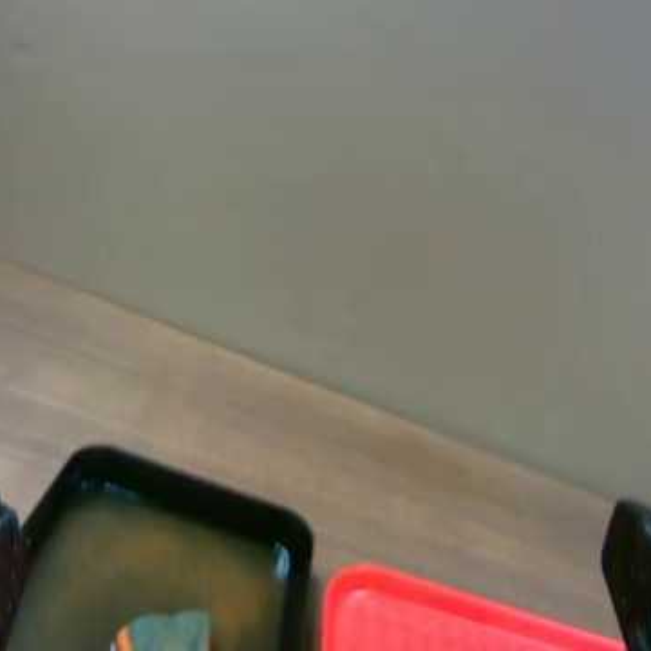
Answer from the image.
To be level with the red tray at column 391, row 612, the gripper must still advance 0.24 metres.
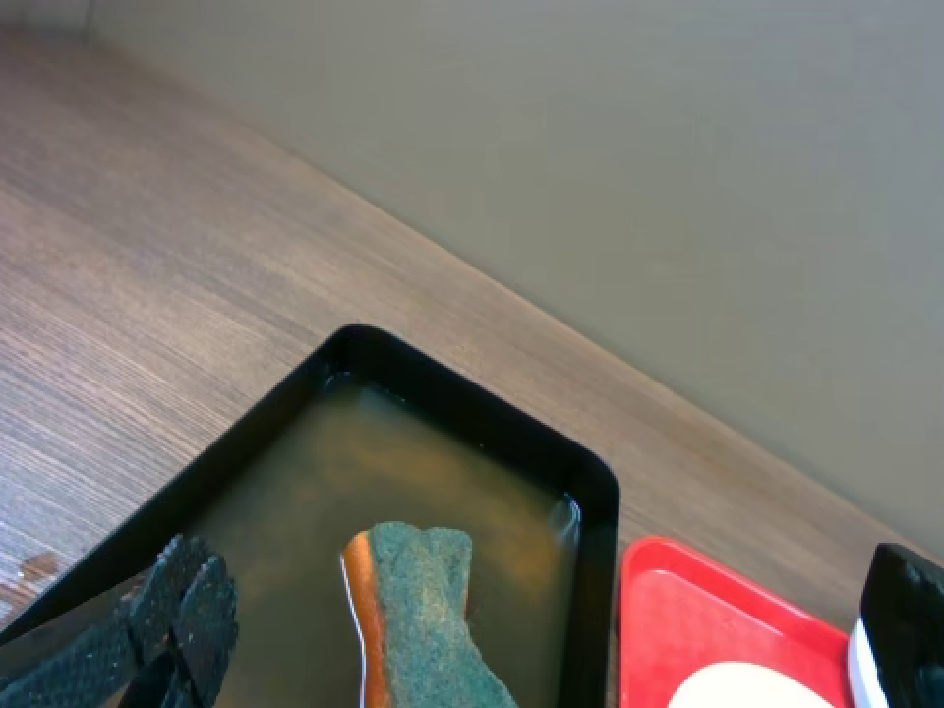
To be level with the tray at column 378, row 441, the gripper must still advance 0.23 metres.
